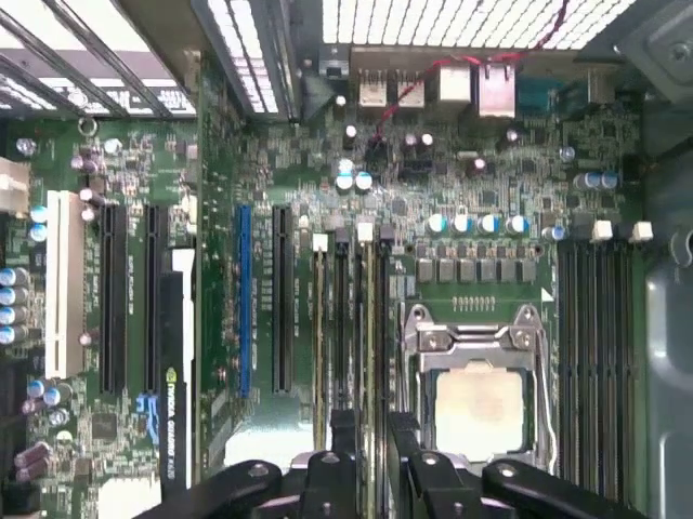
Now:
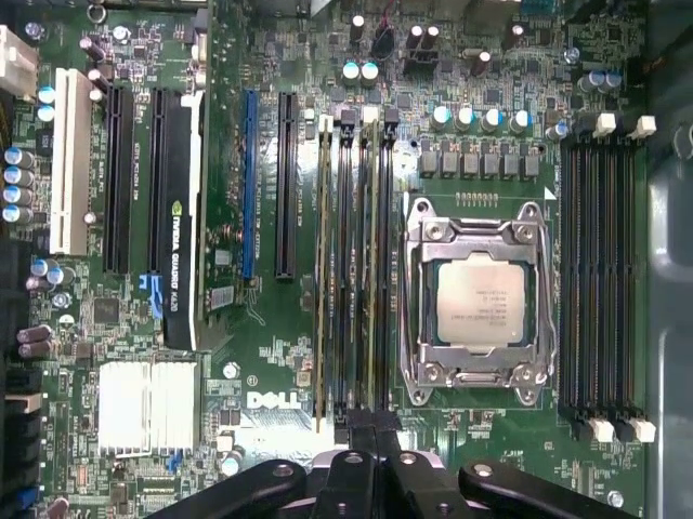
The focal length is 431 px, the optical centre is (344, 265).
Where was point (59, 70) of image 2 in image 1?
[50, 192]
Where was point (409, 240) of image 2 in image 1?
[407, 349]
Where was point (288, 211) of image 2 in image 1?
[284, 325]
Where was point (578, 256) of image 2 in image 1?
[577, 359]
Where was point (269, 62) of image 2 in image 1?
[261, 170]
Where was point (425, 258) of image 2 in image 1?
[422, 369]
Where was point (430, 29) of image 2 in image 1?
[424, 137]
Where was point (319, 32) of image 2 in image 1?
[312, 138]
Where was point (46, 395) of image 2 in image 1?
[44, 512]
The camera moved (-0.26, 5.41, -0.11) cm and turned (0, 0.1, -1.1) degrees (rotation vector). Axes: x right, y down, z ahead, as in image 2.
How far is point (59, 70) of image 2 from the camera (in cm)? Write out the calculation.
In image 1: (50, 192)
Lens distortion: small
With the camera's turn undone = (50, 192) rotated by (0, -0.1, 1.1) degrees = (50, 186)
Shift in y = 186 − 70 = 116 px
Pixels from centre = 186 − 265 = -79 px
Depth = (focal length × move down − pixels from centre × move ahead) / shift = (431 × 5.41 − (-79) × (-0.11)) / 116 = (2331.71 − 8.69) / 116 = 2323.02 / 116 = 20.0 cm
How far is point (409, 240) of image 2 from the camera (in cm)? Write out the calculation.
In image 1: (407, 349)
Lens distortion: small
With the camera's turn undone = (407, 349) rotated by (0, -0.1, 1.1) degrees = (405, 350)
Shift in y = 350 − 240 = 110 px
Pixels from centre = 350 − 265 = 85 px
Depth = (focal length × move down − pixels from centre × move ahead) / shift = (431 × 5.41 − 85 × (-0.11)) / 110 = (2331.71 − (-9.35)) / 110 = 2341.06 / 110 = 21.3 cm
